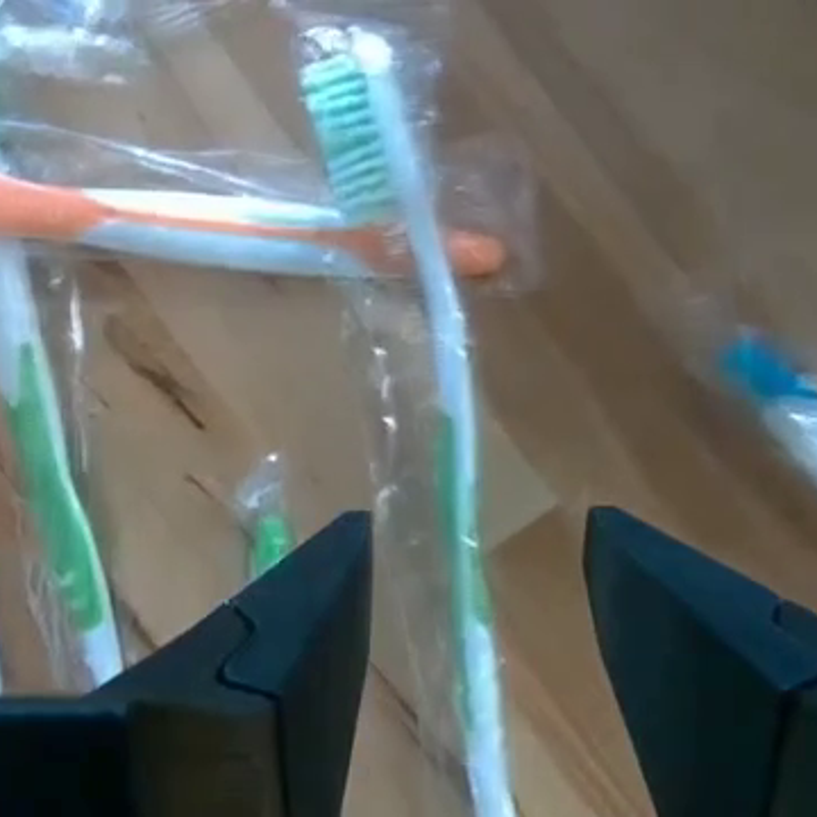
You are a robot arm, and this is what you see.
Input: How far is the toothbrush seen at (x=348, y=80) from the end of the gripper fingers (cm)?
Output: 7.8 centimeters
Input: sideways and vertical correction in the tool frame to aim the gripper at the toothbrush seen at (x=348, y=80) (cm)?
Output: left 2.3 centimeters; up 6.4 centimeters
